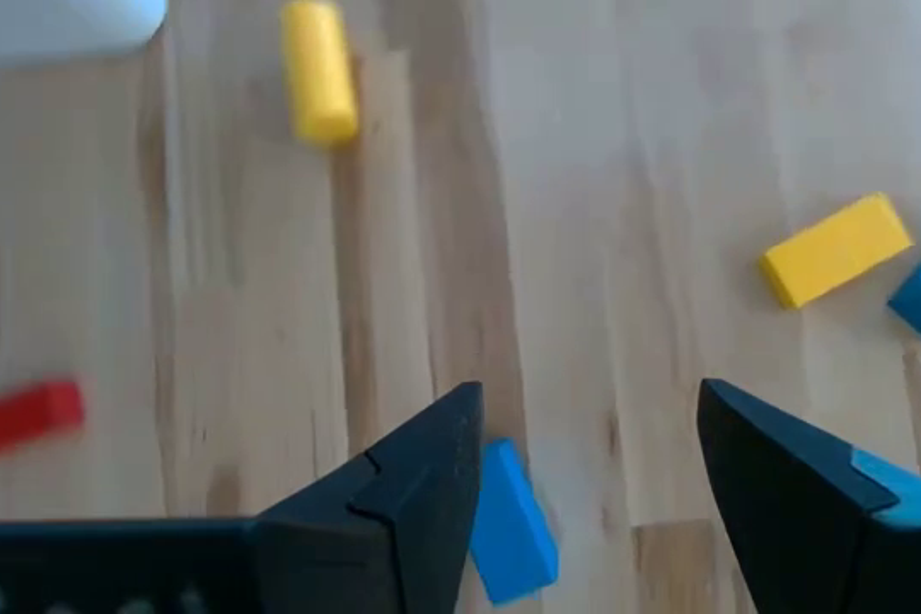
Viewing the camera frame through a mirror by mistake, on which side of the gripper would the yellow block at pixel (858, 237) seem to be, left or right?
Answer: left
Which object has less sideways clearance from the picture's left border, the yellow block at pixel (858, 237) or the red block at pixel (40, 411)?
Answer: the red block
Which of the red block at pixel (40, 411) or the yellow block at pixel (858, 237) would a wiper moving upward from the image's bottom border reach sooner?
Answer: the red block
